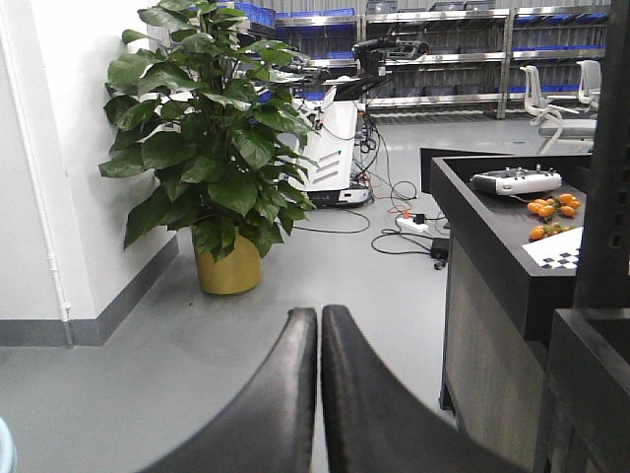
the surface at (x=137, y=241) depth = 215cm
camera-to-surface at (x=528, y=339) distance = 66cm
the surface at (x=596, y=158) distance to camera = 47cm
the surface at (x=205, y=271) distance from lens = 212cm
Distance (the surface at (x=137, y=241), the surface at (x=246, y=75)) = 87cm
